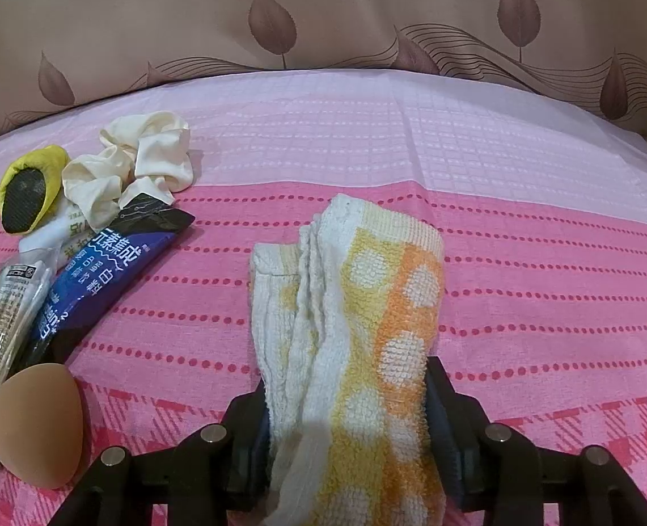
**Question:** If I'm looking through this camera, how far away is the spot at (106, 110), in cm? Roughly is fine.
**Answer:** 32 centimetres

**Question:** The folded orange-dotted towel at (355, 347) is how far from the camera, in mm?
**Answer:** 94 millimetres

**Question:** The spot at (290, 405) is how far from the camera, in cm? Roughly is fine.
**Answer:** 9 centimetres

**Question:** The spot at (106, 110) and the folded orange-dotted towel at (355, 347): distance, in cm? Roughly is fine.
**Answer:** 40 centimetres

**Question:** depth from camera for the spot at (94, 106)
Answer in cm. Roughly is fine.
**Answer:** 33 centimetres

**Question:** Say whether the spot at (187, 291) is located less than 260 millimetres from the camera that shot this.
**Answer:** yes

